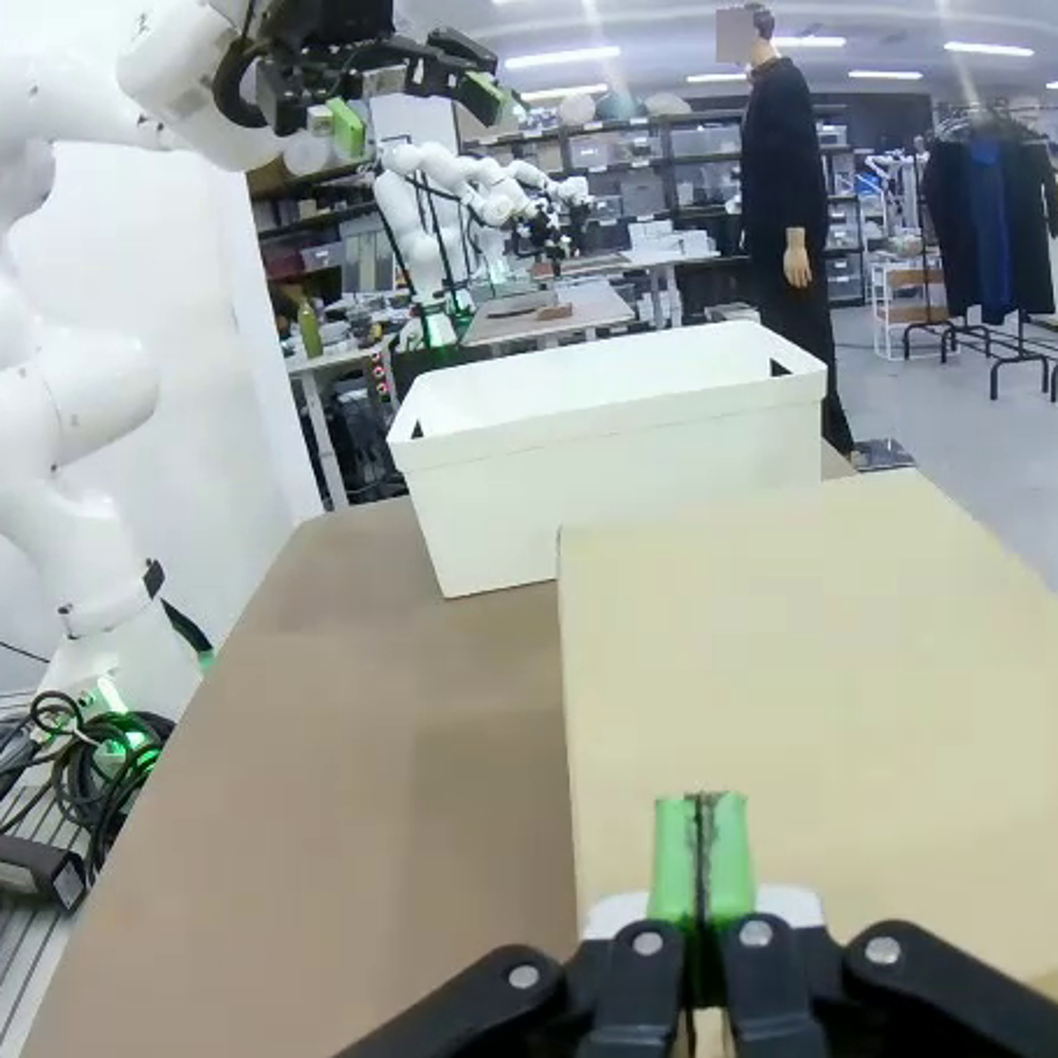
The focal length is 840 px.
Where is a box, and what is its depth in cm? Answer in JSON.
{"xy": [624, 429], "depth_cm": 63.6}
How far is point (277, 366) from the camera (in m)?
1.846
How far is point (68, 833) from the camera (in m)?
0.623
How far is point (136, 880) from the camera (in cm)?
42.2
